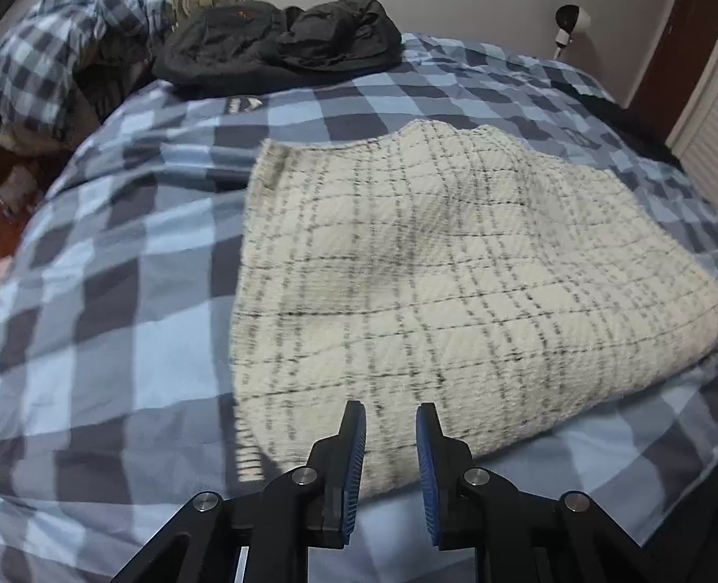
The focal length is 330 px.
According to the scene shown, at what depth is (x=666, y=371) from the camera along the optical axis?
0.609ft

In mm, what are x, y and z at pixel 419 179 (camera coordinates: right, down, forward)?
(54, -104, 290)

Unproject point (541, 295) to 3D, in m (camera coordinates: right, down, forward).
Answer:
(0.129, 0.001, 0.210)

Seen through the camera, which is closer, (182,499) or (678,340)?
(182,499)

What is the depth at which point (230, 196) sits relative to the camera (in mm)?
325

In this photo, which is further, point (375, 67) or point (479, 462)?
point (375, 67)

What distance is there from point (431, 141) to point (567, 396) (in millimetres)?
277

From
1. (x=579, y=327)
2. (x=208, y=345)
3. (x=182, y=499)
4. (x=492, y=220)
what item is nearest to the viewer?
(x=182, y=499)

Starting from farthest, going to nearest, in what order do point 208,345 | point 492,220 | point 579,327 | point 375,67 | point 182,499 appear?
point 375,67, point 492,220, point 208,345, point 579,327, point 182,499

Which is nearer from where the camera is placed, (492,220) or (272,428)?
(272,428)

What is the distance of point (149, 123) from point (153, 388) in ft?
1.726

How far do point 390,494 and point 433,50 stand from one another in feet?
3.104

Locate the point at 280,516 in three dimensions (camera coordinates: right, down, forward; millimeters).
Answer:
(-19, 50, 61)

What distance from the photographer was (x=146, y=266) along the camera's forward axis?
0.274 m

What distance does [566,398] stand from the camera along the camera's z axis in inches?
6.86

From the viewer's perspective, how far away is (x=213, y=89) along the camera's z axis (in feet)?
1.629

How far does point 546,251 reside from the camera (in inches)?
10.66

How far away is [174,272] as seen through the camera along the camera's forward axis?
26.9 centimetres

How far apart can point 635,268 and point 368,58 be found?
0.629m

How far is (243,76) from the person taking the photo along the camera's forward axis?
1.590 ft

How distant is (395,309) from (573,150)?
514mm

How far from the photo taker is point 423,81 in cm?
57.8

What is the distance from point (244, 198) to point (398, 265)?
0.185 m
